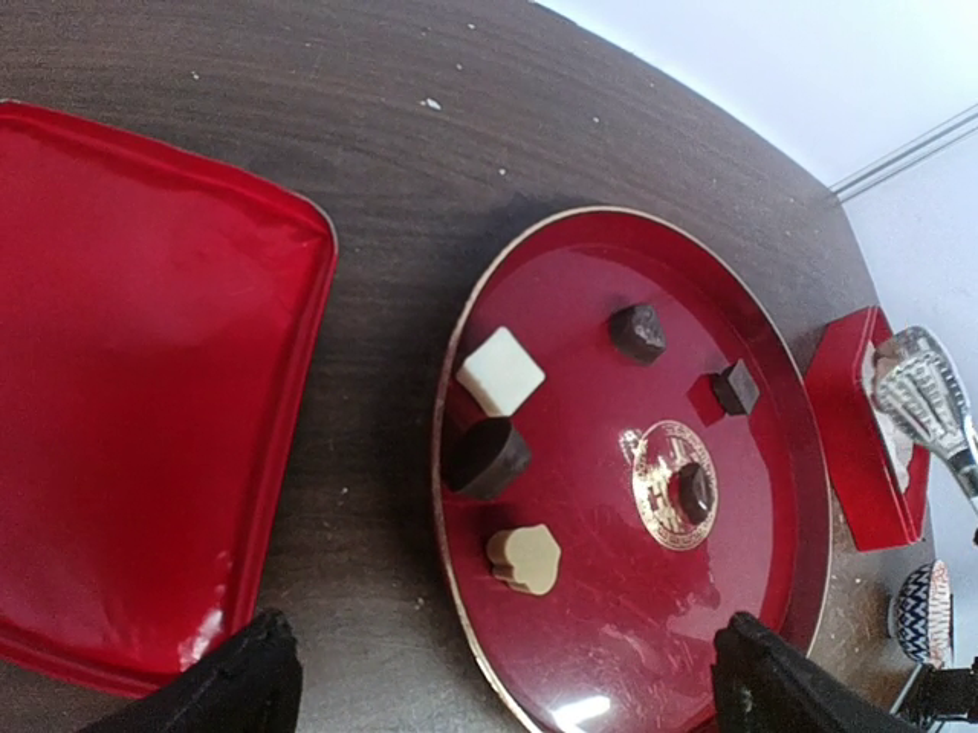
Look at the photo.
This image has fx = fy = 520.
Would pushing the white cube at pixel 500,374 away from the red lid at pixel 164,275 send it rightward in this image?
yes
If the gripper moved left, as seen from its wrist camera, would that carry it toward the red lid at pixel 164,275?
yes
